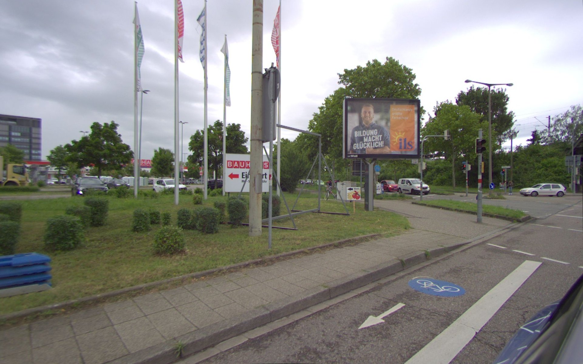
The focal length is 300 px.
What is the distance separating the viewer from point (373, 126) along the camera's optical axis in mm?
14606

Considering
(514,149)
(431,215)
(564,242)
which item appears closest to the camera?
(564,242)

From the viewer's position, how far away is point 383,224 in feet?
29.5

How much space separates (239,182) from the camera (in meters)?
16.3

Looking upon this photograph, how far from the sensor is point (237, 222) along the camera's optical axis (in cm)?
867

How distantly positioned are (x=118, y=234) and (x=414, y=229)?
810 cm

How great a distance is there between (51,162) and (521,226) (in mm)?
73640

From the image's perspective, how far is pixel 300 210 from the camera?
487 inches

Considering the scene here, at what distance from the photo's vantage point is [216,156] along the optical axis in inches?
1148

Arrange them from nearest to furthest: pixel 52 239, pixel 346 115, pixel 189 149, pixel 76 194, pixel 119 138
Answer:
pixel 52 239 < pixel 346 115 < pixel 76 194 < pixel 189 149 < pixel 119 138

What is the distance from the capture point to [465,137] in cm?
4316

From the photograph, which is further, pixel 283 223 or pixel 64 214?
pixel 283 223

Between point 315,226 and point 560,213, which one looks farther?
point 560,213

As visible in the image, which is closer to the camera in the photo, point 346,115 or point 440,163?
point 346,115

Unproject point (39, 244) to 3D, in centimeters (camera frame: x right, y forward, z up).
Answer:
(-532, 647, -136)

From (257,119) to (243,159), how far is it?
31.4 feet

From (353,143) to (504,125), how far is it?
155ft

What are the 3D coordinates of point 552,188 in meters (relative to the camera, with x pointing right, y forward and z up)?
(28.79, 32.78, -1.02)

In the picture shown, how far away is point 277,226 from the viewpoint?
8.52m

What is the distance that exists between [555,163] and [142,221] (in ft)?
190

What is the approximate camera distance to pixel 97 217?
27.9ft

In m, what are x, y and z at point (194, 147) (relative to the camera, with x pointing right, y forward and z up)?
(-9.05, 29.26, 2.90)

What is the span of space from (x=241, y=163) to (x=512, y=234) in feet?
39.7
